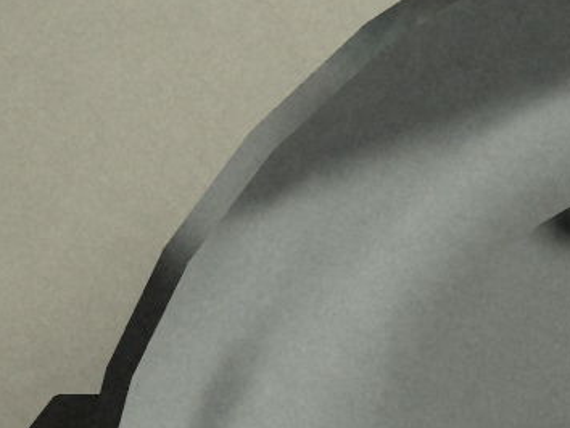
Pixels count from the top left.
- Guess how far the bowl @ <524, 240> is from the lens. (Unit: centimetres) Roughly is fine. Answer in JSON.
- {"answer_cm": 15}
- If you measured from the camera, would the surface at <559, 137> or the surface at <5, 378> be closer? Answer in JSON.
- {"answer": "surface at <559, 137>"}
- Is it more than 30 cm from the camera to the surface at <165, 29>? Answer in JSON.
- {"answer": false}
